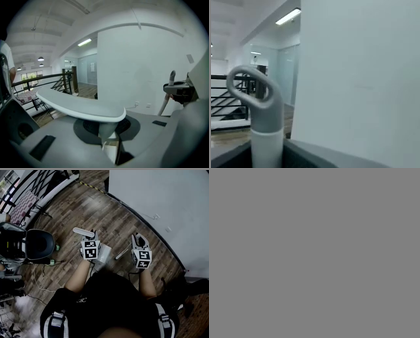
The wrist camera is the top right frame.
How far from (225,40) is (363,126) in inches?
224.31

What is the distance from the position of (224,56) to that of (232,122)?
4009mm

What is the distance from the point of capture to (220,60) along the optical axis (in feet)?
13.017

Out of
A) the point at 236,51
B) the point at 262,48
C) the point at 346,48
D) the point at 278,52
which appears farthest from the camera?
the point at 278,52

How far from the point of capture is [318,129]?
108.5 cm

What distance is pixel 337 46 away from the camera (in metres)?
0.993

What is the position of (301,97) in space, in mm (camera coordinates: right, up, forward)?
(-143, -140, 1251)

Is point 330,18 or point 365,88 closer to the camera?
point 365,88

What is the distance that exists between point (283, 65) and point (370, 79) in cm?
414.8

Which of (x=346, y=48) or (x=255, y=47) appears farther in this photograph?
(x=255, y=47)

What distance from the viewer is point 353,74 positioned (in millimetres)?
909

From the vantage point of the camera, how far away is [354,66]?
90.4 centimetres

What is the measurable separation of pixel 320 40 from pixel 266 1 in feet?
5.199

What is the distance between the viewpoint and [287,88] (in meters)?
4.336

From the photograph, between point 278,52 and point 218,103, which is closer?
point 218,103

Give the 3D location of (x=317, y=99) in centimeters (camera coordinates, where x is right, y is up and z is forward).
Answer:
(1.7, -15.0, 111.9)

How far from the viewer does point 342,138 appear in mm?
929

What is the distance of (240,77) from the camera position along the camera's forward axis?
1.758 metres

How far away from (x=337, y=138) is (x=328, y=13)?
3.590 feet

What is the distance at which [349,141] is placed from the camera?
0.891 metres

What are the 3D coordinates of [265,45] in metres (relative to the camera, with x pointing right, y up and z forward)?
(-1.935, 1.598, 4.271)

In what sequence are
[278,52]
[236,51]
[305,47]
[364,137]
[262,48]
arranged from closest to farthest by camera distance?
[364,137]
[305,47]
[236,51]
[262,48]
[278,52]

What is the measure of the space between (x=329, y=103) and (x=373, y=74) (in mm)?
420
